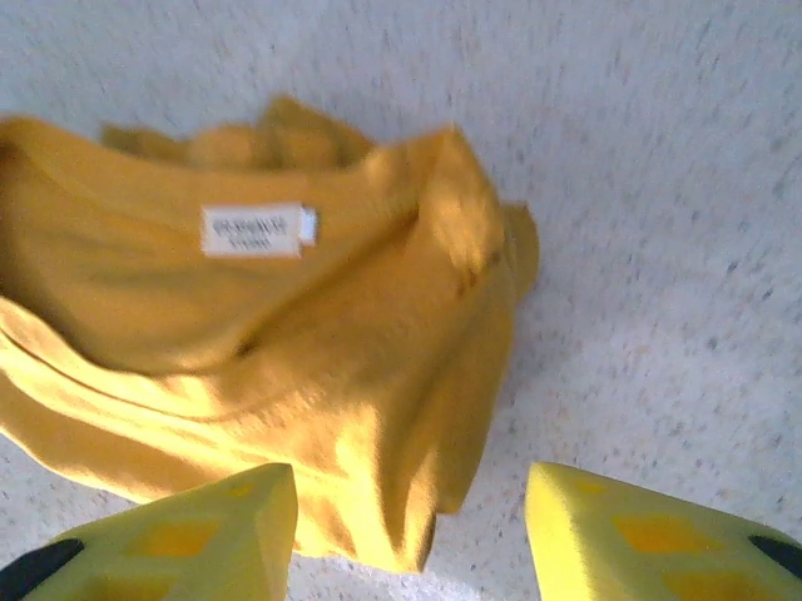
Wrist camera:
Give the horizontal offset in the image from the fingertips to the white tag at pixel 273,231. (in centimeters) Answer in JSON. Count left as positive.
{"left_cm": 4.4}

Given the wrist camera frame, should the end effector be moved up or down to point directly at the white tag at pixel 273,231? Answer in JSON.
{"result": "up"}

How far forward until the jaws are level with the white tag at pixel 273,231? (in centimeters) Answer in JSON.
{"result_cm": 8.8}

